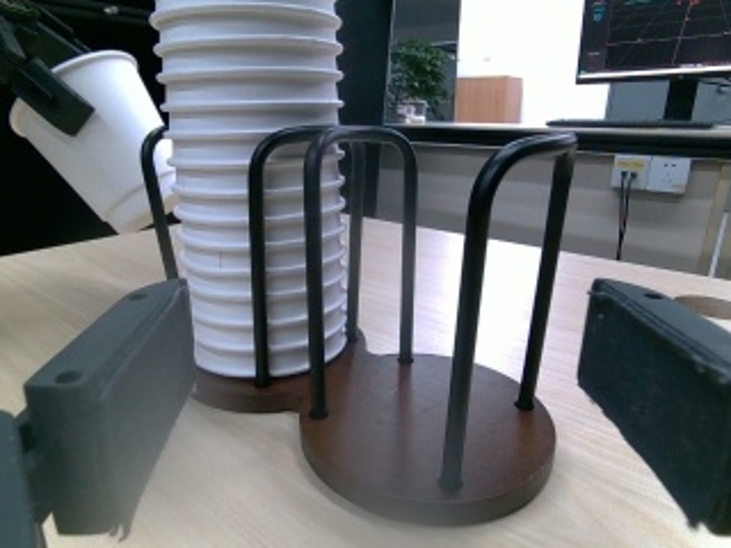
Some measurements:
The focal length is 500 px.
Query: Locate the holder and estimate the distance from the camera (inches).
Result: (432,439), 7.9 inches
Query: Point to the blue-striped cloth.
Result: This photo doesn't show any blue-striped cloth.
